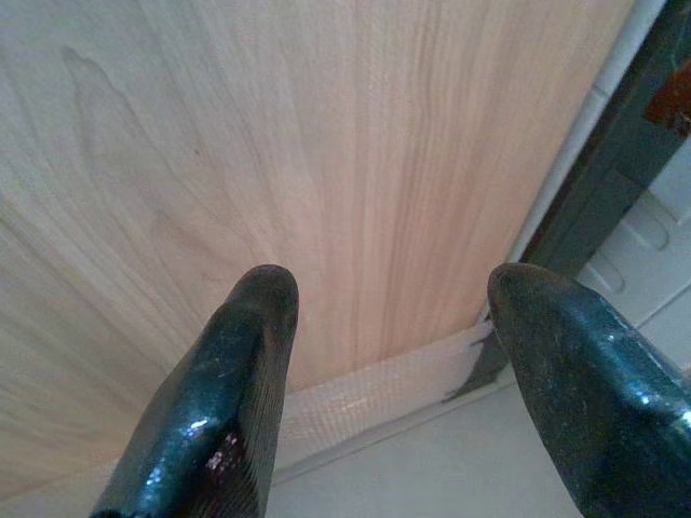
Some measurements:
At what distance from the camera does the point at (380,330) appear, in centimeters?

42.1 cm

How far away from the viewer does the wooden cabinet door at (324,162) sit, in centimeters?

22.4 cm

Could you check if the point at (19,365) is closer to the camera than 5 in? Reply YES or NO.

NO

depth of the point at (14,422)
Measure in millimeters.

301 mm

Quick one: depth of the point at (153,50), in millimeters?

153 mm

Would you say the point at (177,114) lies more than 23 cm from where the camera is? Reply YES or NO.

NO

